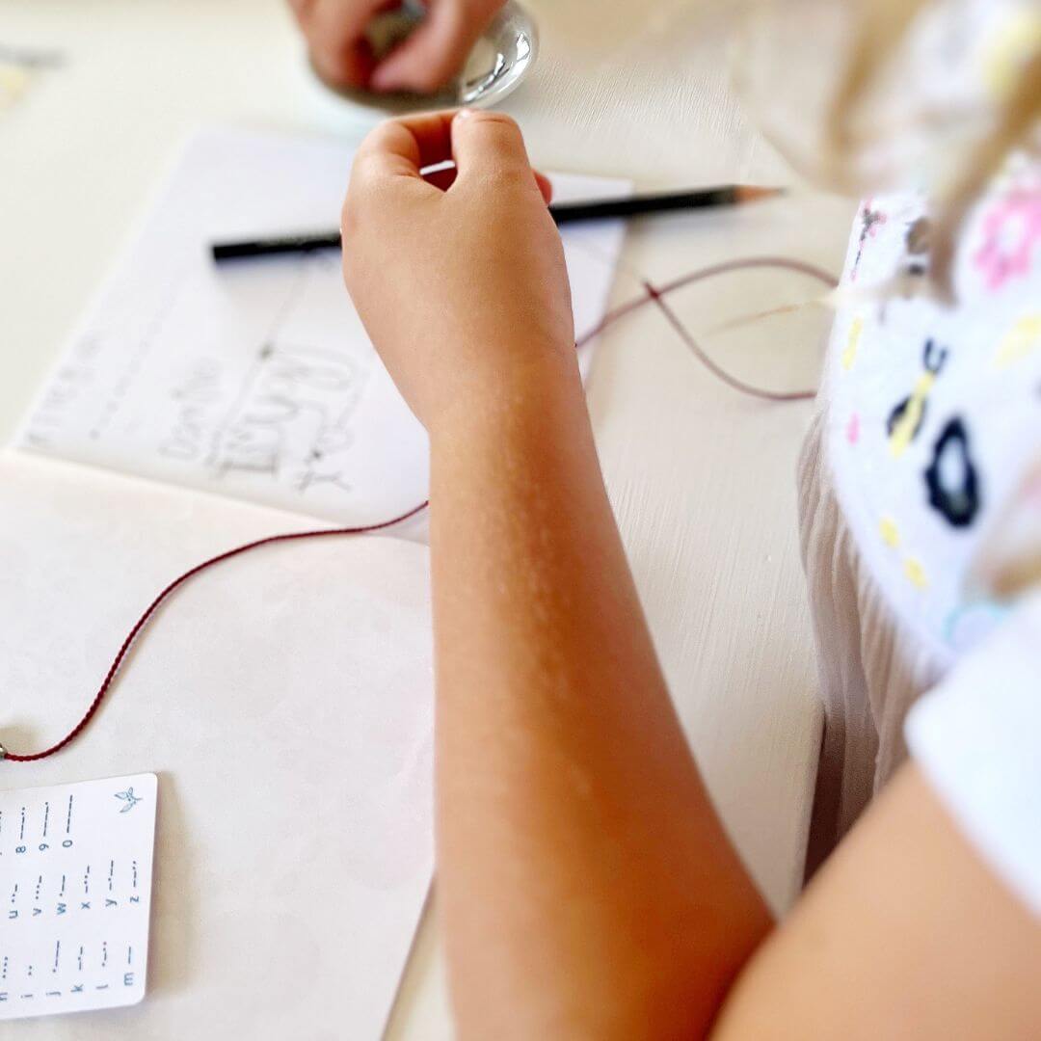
Roughly how long would you say the pencil @ (557, 213) is?
[1] 37 cm
[2] 17 cm
[3] 8 cm
Answer:
2
depth of the pencil @ (557, 213)
[1] 24 cm
[2] 88 cm
[3] 12 cm
[4] 46 cm
Answer:
4
